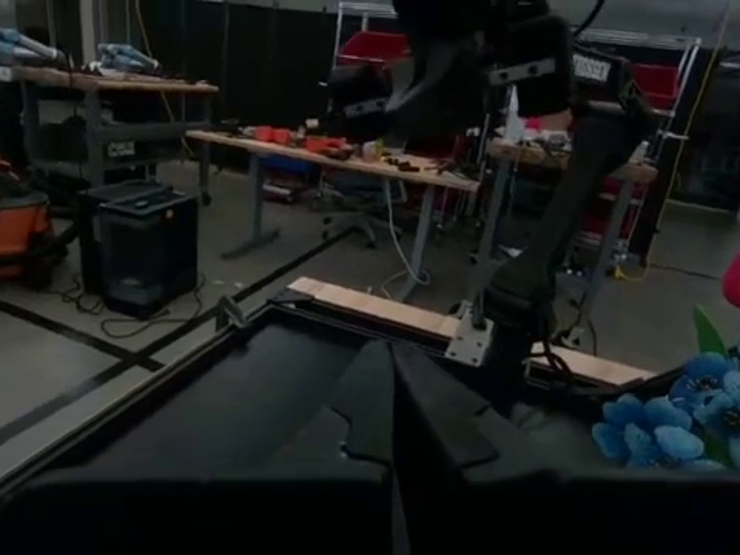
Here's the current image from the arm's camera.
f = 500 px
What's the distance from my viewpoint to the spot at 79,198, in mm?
It's roughly 2364 mm from the lens.
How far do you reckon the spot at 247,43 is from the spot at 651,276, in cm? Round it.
They're about 399 cm apart.
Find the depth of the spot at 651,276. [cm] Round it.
409 cm from the camera.
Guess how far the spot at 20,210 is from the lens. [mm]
Approximately 2375 mm.
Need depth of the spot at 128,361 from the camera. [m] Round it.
Depth: 2.08 m.
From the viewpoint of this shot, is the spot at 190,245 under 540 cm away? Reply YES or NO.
YES
